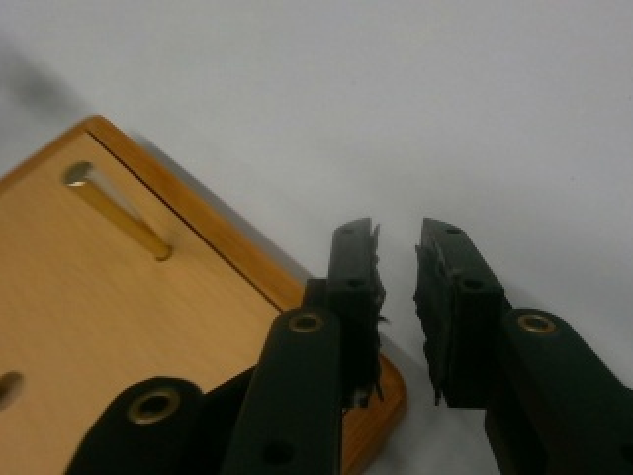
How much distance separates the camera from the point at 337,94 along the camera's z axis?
19.3cm

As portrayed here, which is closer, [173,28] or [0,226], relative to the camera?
[0,226]

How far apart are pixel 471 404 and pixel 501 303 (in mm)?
20

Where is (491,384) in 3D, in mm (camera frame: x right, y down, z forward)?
(31, 26, 74)

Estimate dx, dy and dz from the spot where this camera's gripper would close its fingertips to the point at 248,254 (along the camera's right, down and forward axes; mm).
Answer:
(-39, -1, 23)

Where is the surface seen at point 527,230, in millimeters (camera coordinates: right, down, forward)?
(70, -2, 138)

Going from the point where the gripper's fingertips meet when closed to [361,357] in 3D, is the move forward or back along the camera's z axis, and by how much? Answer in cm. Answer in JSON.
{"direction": "back", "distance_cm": 3.3}

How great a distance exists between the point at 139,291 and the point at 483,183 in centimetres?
12.1

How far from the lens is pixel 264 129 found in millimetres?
192

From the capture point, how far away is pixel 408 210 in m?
0.153

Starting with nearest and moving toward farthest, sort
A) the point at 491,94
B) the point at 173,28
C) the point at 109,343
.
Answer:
the point at 109,343 < the point at 491,94 < the point at 173,28

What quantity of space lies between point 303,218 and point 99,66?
169 millimetres

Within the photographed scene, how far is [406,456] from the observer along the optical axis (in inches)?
4.48

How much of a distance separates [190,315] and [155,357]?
14 mm

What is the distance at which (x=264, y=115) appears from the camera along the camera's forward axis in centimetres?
19.7

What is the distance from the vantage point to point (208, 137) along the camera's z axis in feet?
0.650

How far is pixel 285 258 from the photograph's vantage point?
0.509ft

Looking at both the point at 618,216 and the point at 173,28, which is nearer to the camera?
the point at 618,216

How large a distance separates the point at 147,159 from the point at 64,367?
7.7 centimetres

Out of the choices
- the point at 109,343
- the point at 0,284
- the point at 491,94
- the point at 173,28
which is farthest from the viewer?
the point at 173,28

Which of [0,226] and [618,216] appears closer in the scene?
[618,216]

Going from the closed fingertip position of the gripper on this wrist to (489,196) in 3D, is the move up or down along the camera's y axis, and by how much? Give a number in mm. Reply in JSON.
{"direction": "up", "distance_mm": 21}

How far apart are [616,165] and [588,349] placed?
0.112 m

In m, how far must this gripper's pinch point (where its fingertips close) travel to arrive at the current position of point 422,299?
0.014

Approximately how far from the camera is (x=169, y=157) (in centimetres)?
19.7

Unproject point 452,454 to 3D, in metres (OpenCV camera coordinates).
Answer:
(0.036, 0.058, 0.111)

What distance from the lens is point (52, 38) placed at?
0.906ft
